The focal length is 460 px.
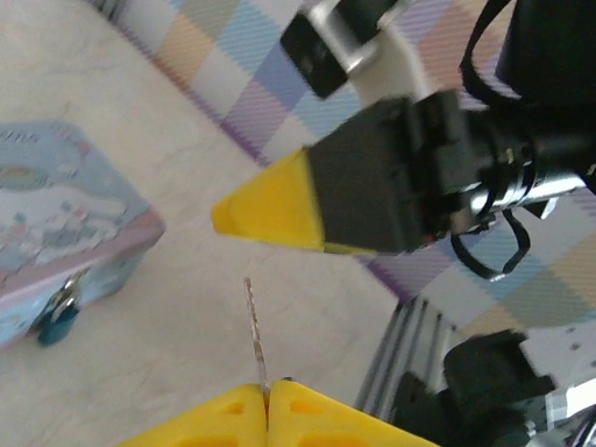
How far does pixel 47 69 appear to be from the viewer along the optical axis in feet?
1.75

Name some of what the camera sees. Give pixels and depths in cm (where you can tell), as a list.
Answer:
- tiny blue-teal padlock [58, 318]: 28.6 cm
- thin pale metal key [255, 328]
- pale blue cartoon-printed tin box [4, 236]: 24.8 cm

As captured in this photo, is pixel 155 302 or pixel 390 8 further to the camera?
pixel 155 302

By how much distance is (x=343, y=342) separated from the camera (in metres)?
0.52

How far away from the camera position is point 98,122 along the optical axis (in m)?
0.52

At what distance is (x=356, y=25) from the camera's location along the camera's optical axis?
215mm

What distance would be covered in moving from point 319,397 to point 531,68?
0.20m

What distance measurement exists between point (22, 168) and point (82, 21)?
0.50m

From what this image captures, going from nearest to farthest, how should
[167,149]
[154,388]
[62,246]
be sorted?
[62,246] < [154,388] < [167,149]

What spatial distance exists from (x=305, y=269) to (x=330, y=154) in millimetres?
417

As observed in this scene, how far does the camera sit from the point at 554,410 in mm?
374

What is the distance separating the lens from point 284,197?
175 millimetres

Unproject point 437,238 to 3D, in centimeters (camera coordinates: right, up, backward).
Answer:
(6.2, -0.7, -20.8)

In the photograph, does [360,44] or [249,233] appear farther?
[360,44]

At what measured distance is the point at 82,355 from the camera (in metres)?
0.31

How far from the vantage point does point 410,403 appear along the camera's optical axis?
1.642 feet

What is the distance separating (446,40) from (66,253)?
58.2cm

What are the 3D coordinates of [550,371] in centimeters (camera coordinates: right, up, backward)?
(20.3, -12.0, -37.8)
